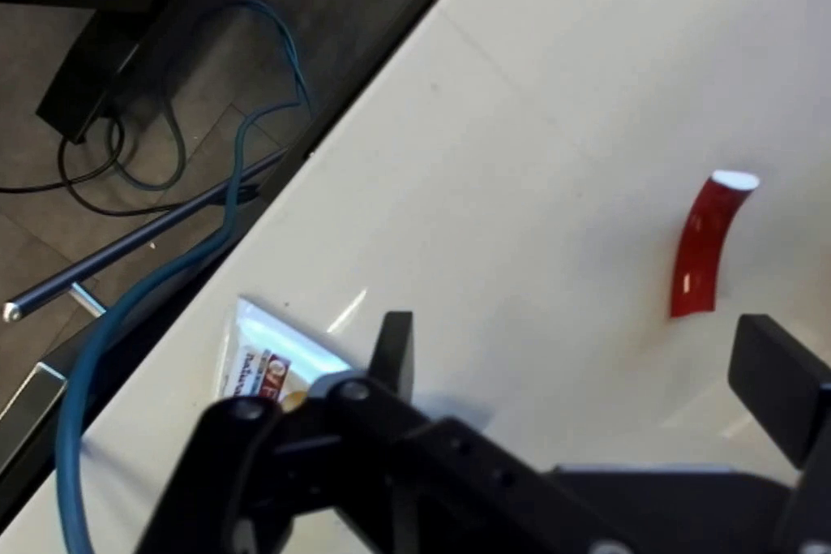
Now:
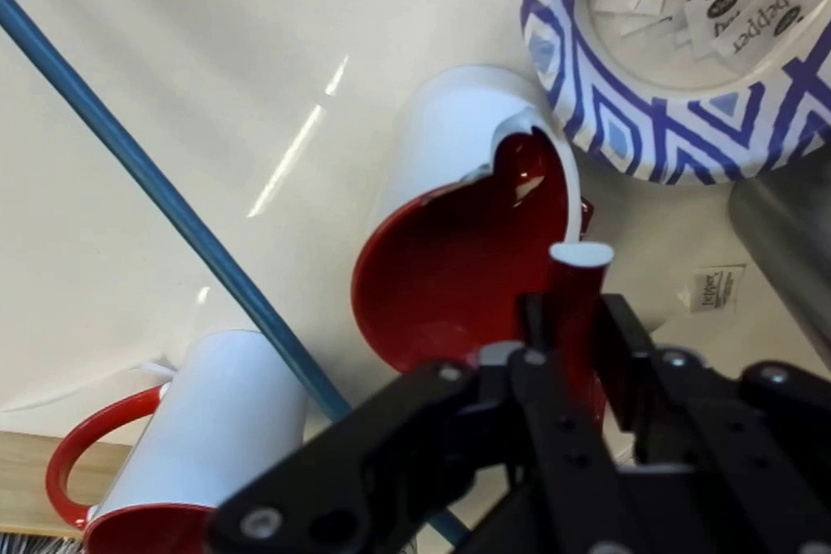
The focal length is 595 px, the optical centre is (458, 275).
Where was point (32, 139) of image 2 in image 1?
out of view
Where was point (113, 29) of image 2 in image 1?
out of view
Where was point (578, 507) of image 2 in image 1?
on the gripper
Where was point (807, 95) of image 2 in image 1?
out of view
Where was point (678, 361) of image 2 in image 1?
on the gripper
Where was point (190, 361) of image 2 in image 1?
out of view
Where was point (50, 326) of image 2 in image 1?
out of view
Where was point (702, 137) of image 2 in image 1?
out of view
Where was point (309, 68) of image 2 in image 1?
out of view
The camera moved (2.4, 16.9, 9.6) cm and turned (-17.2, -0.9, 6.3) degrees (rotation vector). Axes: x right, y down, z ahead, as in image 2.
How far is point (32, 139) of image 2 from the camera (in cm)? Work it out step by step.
In image 1: out of view, so can't triangulate
Depth: about 26.0 cm
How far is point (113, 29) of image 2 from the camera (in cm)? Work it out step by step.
In image 1: out of view, so can't triangulate
Depth: about 23.2 cm
